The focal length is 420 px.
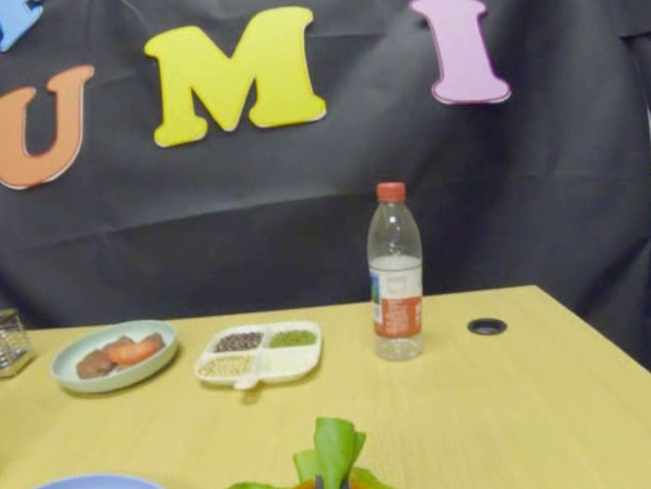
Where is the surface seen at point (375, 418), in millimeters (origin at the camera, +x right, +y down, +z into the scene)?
(48, 192, 367)

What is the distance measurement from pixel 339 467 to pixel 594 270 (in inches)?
33.84

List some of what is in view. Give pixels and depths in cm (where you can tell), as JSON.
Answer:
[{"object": "worktop", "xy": [583, 450], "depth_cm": 25.6}, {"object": "leafy greens", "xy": [328, 453]}]

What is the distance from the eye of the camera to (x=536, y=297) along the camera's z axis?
62.0cm

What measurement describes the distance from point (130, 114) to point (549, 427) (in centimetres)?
92.9

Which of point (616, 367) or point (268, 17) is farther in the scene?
point (268, 17)

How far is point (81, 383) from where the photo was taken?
457 mm

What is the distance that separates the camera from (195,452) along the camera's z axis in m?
0.338

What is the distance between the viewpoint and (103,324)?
0.831m

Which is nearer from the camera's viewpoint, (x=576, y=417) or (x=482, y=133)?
(x=576, y=417)

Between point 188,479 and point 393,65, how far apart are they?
829 mm

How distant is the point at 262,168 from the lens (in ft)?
2.593

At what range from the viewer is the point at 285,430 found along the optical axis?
14.39 inches

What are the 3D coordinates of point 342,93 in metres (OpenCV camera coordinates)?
(0.028, -0.343, 0.767)

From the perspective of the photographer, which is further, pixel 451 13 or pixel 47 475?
pixel 451 13

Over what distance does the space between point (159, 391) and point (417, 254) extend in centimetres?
37.4

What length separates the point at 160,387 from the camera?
478 millimetres

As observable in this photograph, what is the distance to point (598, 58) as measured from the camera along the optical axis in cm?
66.3
